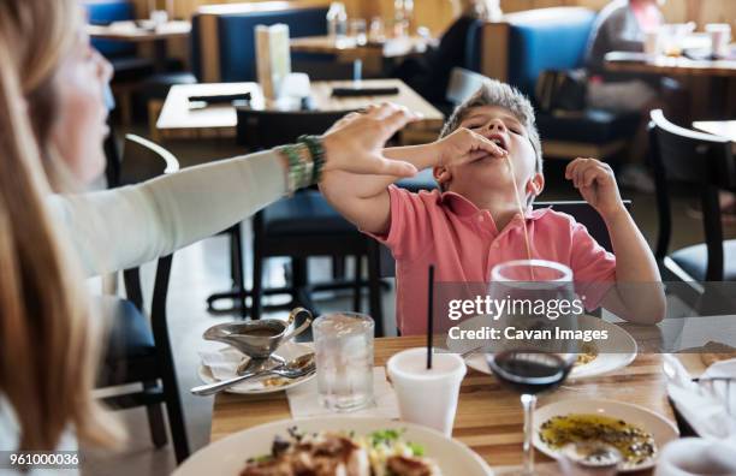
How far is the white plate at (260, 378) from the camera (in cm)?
129.9
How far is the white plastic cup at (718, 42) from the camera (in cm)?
511.7
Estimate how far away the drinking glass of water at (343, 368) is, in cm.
122.9
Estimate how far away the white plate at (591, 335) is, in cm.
133.7
